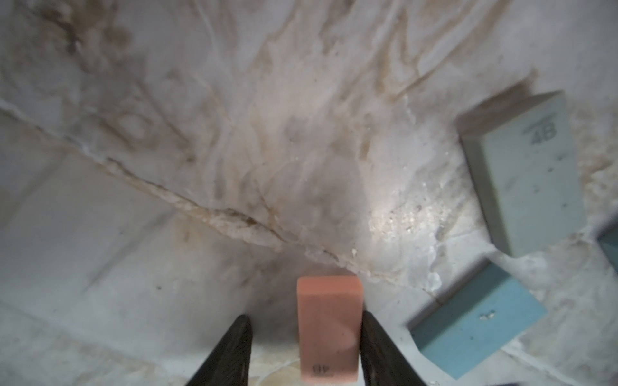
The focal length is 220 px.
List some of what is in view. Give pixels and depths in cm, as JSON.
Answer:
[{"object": "pink eraser", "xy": [329, 327], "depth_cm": 8.2}, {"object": "grey-green eraser", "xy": [521, 174], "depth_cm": 6.7}]

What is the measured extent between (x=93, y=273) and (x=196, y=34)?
94 mm

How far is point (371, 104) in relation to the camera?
69 mm

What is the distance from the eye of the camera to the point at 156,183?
0.08m

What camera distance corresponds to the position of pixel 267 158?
0.07 m

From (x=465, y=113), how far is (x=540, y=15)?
2.9 cm

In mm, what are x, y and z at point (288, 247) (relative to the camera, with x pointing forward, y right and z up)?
(84, -6, -17)

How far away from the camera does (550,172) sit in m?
0.07

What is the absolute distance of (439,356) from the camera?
0.289 ft

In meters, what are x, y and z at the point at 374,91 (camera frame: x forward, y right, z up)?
(0.068, 0.022, 0.032)

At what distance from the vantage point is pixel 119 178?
0.251 feet

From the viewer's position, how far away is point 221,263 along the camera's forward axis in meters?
0.09

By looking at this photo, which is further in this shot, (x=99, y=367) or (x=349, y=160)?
(x=99, y=367)

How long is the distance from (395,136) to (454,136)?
2.0cm

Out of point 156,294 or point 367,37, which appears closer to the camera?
point 367,37

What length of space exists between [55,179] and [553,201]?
0.17m

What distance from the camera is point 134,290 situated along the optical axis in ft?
0.30
